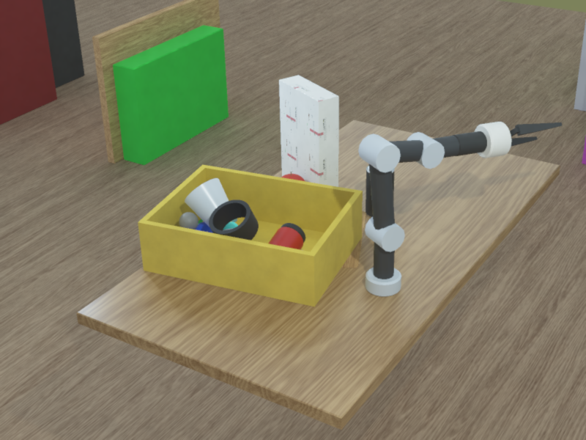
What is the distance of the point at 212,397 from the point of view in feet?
9.211

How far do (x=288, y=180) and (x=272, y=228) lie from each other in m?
0.124

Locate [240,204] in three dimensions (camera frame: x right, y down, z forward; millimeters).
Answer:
(-110, -33, 1954)

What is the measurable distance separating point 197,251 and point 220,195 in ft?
0.509

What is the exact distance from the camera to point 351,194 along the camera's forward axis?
81.72 inches

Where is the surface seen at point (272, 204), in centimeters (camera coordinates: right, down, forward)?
(-4.9, -3.7, 217.1)

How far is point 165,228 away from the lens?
1949mm

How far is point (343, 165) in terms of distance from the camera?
2471 mm

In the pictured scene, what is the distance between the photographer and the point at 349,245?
6.718ft

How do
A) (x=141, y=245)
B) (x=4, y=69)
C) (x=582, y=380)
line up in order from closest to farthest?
(x=141, y=245) → (x=582, y=380) → (x=4, y=69)

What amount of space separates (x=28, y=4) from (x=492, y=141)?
3.382 metres

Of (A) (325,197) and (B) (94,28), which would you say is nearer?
(A) (325,197)

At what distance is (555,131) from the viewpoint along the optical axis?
4.475 metres

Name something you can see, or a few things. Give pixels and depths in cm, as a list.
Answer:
- cup (206, 199): 202.1 cm
- ball (188, 221): 202.9 cm

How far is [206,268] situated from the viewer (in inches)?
77.00

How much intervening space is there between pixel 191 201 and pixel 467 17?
14.734 feet

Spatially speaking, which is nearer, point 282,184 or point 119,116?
point 282,184

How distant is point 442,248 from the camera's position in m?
2.085
